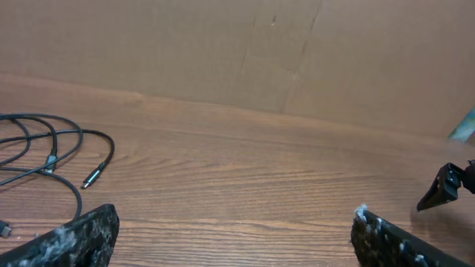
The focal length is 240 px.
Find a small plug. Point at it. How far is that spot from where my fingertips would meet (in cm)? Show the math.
Where the fingertips would meet: pixel (235, 219), depth ≈ 9.5 cm
Small plug: pixel (94, 175), depth ≈ 31.3 cm
Forward = object depth - fingertip depth = 31.3 - 9.5 = 21.8 cm
Right of the fingertips ≈ -18.7 cm
Down from the fingertips ≈ 2.0 cm
Total distance = √(forward² + right² + down²) = √(21.8² + (-18.7)² + 2.0²) = 28.8 cm
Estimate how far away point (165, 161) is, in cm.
38.5
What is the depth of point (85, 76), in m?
0.54
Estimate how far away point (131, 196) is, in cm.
30.8
